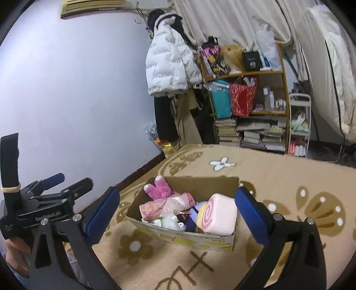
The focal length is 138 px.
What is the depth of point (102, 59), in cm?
95.0
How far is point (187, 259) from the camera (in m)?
0.241
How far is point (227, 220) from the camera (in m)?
0.208
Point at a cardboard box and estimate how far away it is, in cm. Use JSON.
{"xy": [200, 181], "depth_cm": 32.9}
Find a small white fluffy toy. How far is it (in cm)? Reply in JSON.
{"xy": [172, 221], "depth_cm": 28.2}
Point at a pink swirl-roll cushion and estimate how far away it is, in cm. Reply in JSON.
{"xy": [219, 214], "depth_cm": 21.3}
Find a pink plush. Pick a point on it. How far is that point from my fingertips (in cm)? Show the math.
Where the fingertips would meet: at (178, 185), depth: about 12.9 cm
Pink plush: at (159, 189), depth: about 34.1 cm
Ahead = object depth - fingertip depth = 34.1 - 12.9 = 21.2 cm
Right of the fingertips: about -4.8 cm
Down from the fingertips: about 6.8 cm
Total distance = sqrt(ahead^2 + right^2 + down^2) = sqrt(21.2^2 + (-4.8)^2 + 6.8^2) = 22.8 cm
